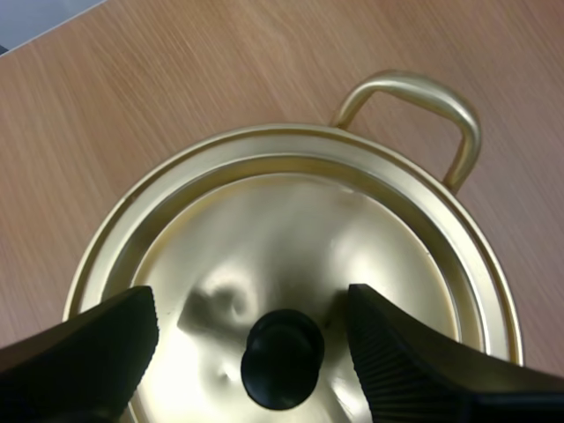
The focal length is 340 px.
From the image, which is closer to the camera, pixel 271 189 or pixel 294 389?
pixel 294 389

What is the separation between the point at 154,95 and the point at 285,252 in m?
0.156

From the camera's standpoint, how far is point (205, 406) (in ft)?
0.438

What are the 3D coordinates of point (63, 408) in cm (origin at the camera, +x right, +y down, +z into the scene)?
(-5.4, 4.7, 8.1)

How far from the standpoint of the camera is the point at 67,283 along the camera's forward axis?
216 millimetres

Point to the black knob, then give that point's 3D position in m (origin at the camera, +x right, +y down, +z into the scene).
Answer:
(282, 357), at (-0.002, 0.048, 0.111)

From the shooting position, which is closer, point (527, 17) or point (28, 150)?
point (527, 17)

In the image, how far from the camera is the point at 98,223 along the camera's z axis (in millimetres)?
219

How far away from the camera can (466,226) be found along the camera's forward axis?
0.125m

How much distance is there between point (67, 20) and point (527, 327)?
35.3 cm

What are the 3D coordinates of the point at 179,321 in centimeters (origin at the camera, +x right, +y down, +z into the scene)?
(-4.4, 4.5, 13.9)

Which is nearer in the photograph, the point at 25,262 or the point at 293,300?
the point at 293,300

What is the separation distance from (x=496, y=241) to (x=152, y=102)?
0.230 m

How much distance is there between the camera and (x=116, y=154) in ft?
0.735

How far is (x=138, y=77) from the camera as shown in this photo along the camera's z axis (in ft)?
0.757

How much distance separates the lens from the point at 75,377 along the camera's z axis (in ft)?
0.278

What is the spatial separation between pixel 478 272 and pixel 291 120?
0.460 feet

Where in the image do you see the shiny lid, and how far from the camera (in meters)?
(291, 220), 0.141 meters

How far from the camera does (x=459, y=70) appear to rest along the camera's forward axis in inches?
8.22
